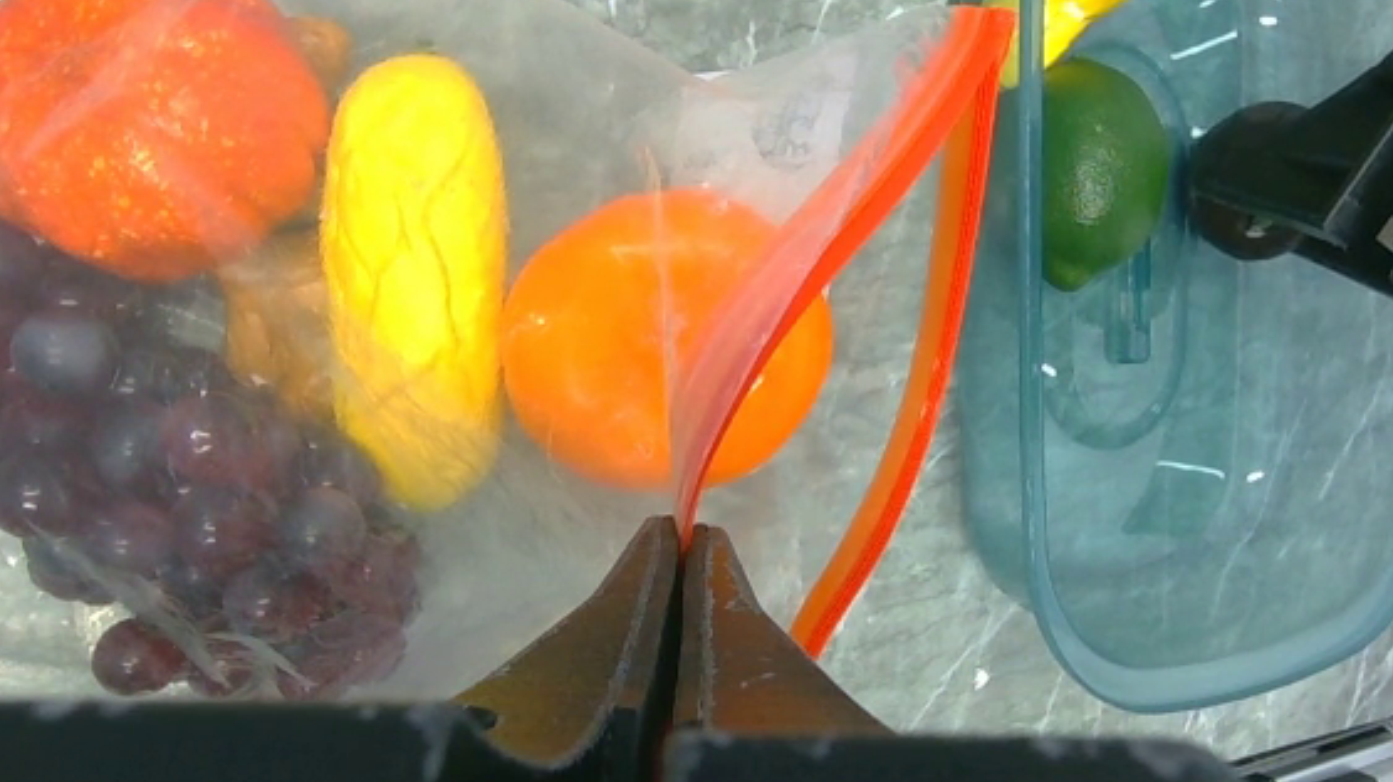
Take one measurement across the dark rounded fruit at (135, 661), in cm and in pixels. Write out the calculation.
True span: about 2.0 cm
Edge pixels: (105, 631), (161, 687)
Span in pixels = sqrt((161 - 105)^2 + (687 - 631)^2) = 79 px
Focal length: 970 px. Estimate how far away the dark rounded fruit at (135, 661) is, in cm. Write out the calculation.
Depth = focal length * true span / span in pixels = 970 * 2.0 / 79 = 24.6 cm
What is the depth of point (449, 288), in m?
0.24
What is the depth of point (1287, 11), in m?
0.48
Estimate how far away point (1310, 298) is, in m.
0.51
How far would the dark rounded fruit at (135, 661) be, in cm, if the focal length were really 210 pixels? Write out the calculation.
Depth = focal length * true span / span in pixels = 210 * 2.0 / 79 = 5.3 cm
